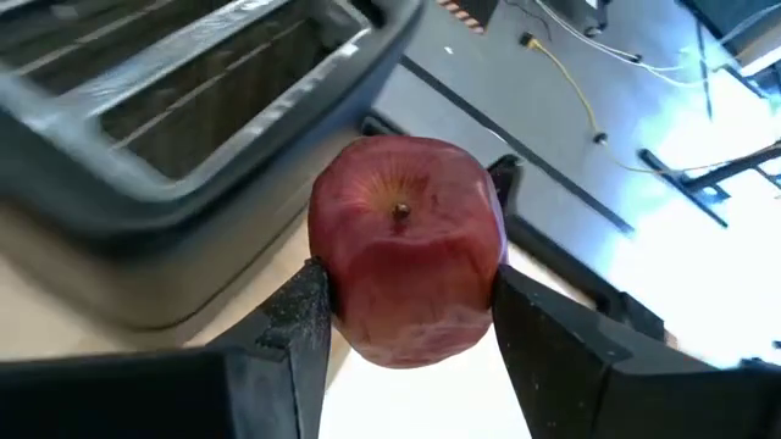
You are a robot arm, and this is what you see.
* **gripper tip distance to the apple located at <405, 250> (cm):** 2.1
